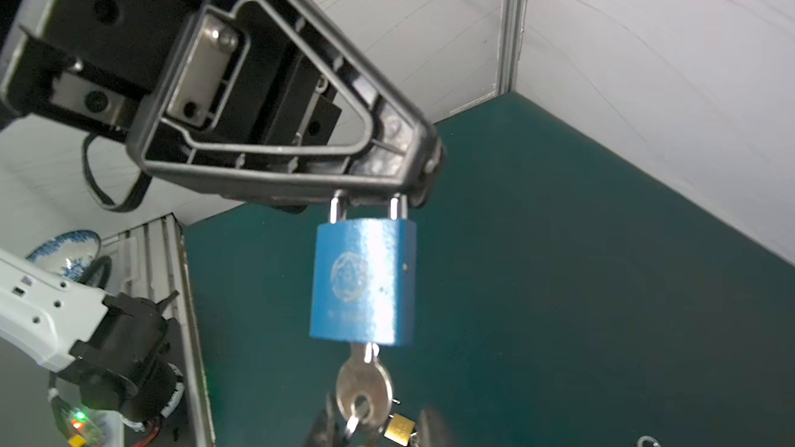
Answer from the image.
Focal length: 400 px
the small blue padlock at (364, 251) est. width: 0.023 metres
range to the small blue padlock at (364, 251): 0.086 metres
